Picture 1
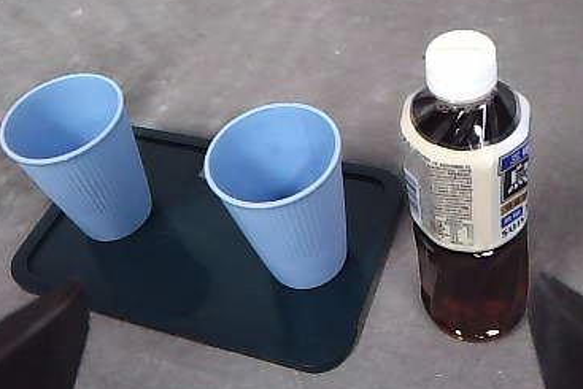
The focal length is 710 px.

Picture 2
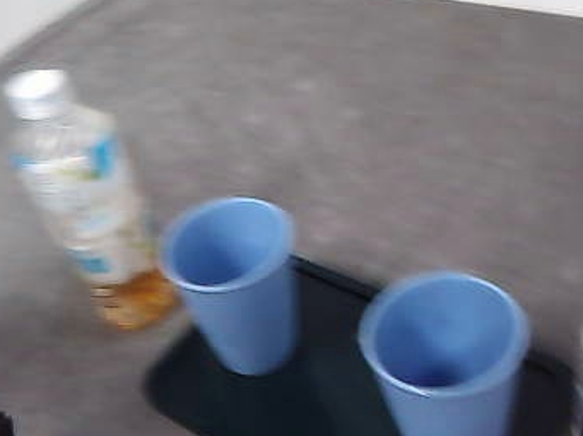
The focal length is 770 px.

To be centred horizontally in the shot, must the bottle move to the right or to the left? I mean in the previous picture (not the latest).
left
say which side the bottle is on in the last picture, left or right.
left
